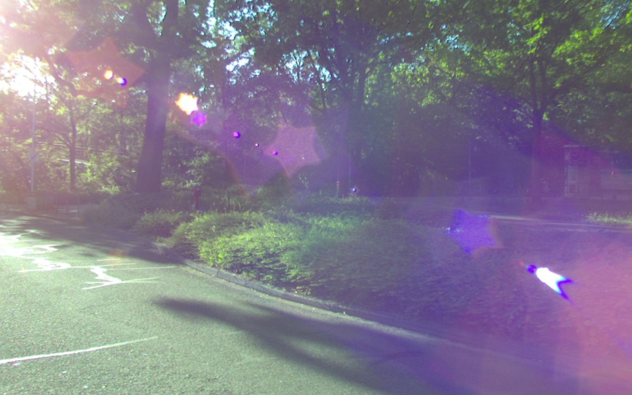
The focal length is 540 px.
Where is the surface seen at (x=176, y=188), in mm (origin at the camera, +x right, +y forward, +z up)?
(-8761, 33908, 597)

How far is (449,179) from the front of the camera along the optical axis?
41434 millimetres

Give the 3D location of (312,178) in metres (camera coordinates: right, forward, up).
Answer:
(-0.23, 36.53, 1.32)

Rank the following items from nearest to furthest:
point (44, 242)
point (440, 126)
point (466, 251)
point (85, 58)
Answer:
point (466, 251) < point (44, 242) < point (85, 58) < point (440, 126)

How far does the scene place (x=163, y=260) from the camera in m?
12.3

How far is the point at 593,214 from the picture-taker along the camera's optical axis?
16.5m

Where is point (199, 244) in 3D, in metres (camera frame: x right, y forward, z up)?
(-2.35, 10.87, -0.91)

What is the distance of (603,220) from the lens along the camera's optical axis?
1516 centimetres

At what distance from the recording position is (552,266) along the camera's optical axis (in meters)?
6.14

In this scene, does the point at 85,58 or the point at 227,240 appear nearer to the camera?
the point at 227,240

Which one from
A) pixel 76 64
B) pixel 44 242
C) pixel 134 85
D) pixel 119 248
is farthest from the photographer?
pixel 134 85

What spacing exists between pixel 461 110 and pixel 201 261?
2196 cm

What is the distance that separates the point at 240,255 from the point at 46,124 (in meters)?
31.5

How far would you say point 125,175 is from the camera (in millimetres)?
34203

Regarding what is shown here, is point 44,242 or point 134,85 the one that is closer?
point 44,242

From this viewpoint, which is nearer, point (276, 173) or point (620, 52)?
point (620, 52)

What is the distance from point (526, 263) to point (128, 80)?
23528 millimetres

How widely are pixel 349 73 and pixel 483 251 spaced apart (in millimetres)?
11517

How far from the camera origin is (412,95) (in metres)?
33.5

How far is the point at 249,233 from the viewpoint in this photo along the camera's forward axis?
414 inches

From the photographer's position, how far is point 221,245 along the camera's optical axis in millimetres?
9915

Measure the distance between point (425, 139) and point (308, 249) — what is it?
26.3 m

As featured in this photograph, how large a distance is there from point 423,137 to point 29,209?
26.0 metres
